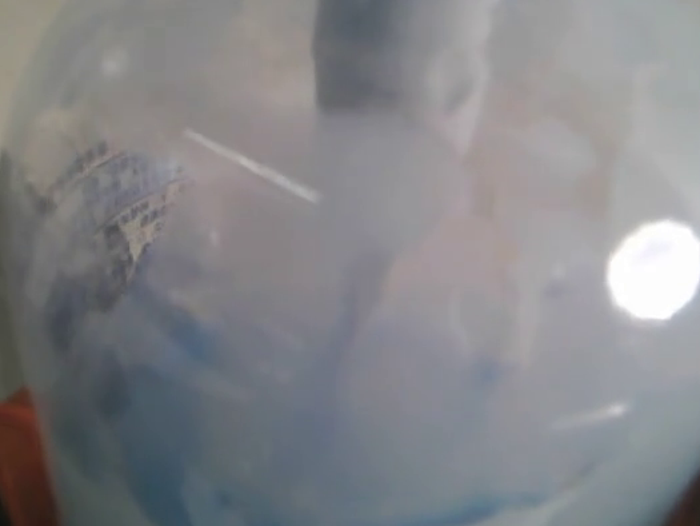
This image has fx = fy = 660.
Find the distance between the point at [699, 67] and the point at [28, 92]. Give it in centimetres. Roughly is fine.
39 cm
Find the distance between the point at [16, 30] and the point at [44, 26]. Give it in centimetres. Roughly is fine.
2 cm
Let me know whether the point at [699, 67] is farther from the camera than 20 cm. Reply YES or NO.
YES
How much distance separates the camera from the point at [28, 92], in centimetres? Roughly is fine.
36 cm
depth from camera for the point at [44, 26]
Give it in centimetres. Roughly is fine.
42 cm
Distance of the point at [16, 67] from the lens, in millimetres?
372 mm
